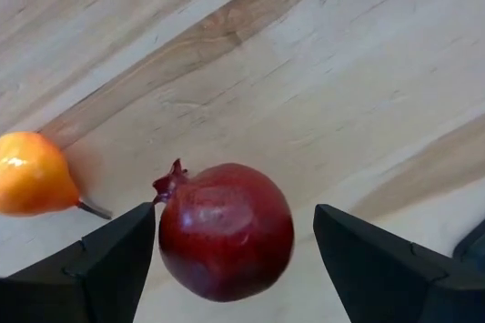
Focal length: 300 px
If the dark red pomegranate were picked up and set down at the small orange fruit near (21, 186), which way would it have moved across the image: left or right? left
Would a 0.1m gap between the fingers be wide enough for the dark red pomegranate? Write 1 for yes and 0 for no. 1
